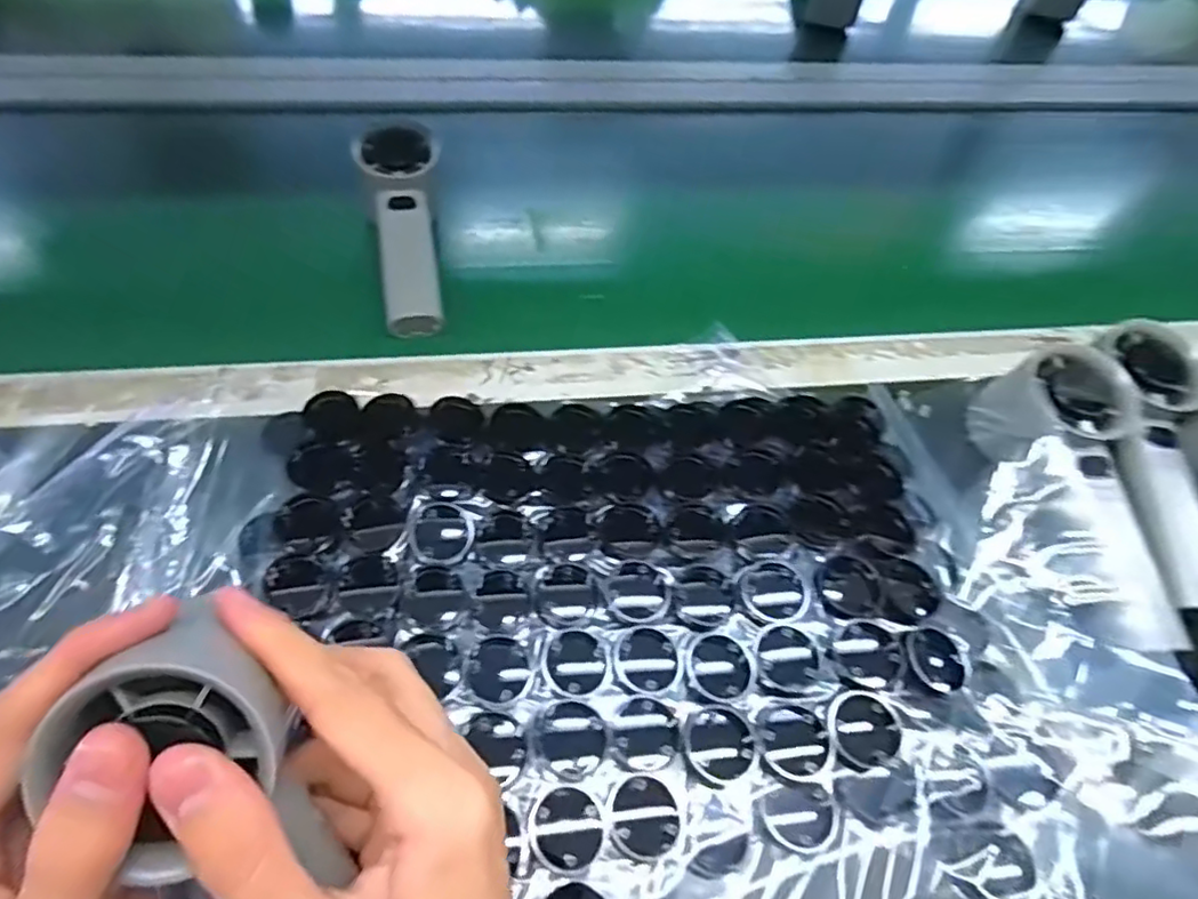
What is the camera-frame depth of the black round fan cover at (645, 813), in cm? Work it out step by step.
Opposite edges: (645, 775), (645, 861)
Real size across the line of sight ≈ 3.5 cm
Apparent size = 861 − 775 = 86 px
Focal length ≈ 670 px
Depth = focal length × real size ÷ apparent size = 670 × 3.5 ÷ 86 = 27.3 cm
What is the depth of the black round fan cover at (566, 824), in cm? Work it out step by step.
Opposite edges: (566, 786), (566, 873)
Real size across the line of sight ≈ 3.5 cm
Apparent size = 873 − 786 = 87 px
Depth = focal length × real size ÷ apparent size = 670 × 3.5 ÷ 87 = 27.0 cm
